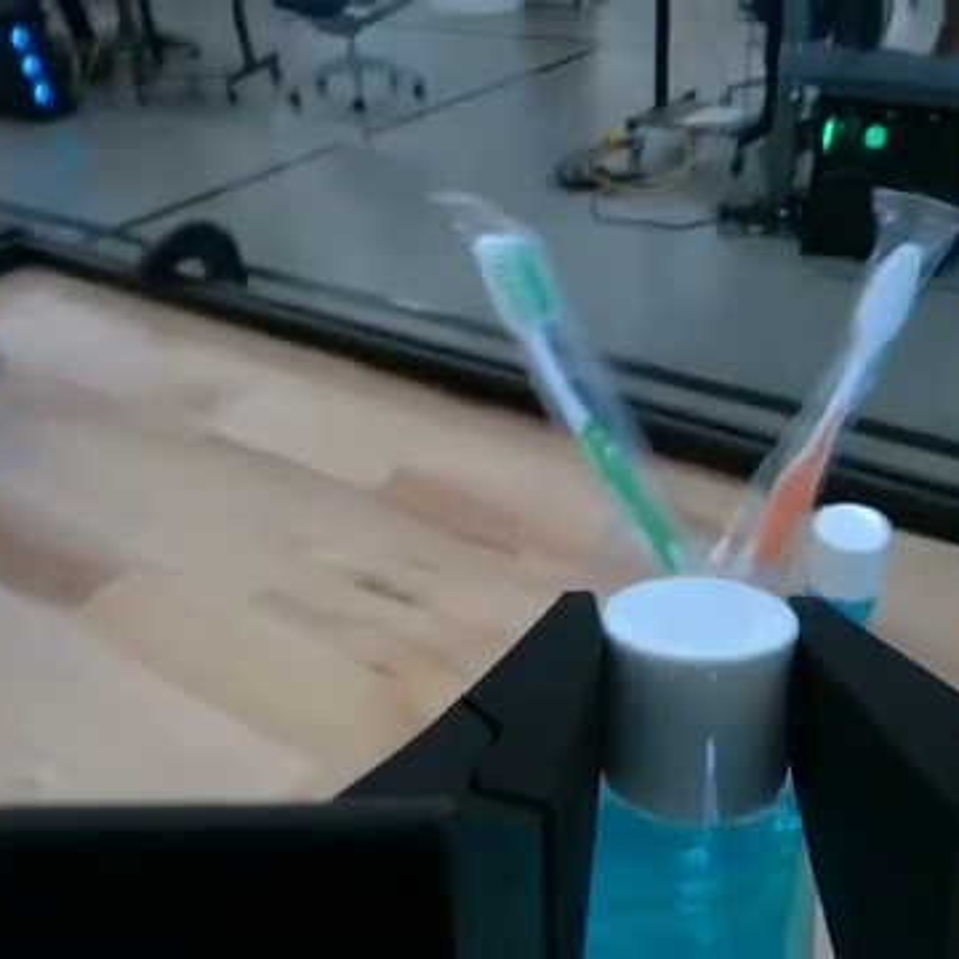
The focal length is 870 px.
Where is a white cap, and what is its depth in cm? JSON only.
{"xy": [701, 635], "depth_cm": 9.2}
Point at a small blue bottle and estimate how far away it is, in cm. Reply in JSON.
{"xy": [701, 877], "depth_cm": 9.8}
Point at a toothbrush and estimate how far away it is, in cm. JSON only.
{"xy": [518, 278], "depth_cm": 26.0}
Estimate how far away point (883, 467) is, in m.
0.417
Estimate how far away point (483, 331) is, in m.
2.425
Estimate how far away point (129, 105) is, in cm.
443.0
